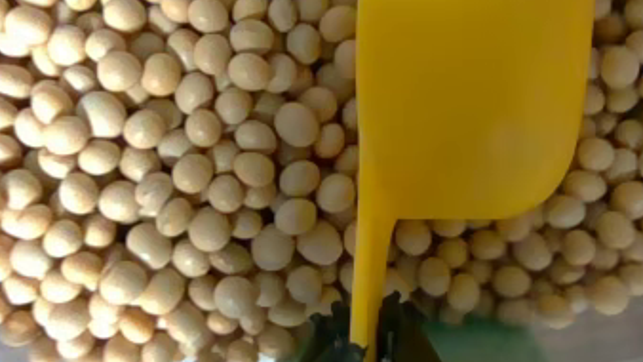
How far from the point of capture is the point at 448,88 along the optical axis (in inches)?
3.41

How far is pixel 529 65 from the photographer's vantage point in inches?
3.39

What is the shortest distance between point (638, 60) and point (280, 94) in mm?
63

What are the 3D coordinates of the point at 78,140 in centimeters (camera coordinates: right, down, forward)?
(-4.0, -0.7, 10.3)

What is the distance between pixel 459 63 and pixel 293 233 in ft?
0.13

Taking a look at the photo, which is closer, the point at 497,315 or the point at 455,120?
the point at 455,120

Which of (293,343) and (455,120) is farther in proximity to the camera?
(293,343)

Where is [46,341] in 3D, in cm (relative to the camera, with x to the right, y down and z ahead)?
(-4.7, 2.7, 10.8)

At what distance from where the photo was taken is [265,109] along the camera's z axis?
10.5 centimetres

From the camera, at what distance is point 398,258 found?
11.2 cm

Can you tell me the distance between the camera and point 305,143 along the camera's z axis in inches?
4.10

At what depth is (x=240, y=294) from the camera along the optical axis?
0.349 ft

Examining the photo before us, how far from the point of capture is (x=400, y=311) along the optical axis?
0.08m

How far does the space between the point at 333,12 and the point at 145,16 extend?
32 mm

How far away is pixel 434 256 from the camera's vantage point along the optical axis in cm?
11.0

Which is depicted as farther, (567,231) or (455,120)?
(567,231)

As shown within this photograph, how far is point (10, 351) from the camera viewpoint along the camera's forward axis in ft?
0.35

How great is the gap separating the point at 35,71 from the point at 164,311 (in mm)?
46

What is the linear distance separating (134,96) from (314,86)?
0.099 ft

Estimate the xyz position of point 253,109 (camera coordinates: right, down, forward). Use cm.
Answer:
(-1.1, -1.2, 10.5)
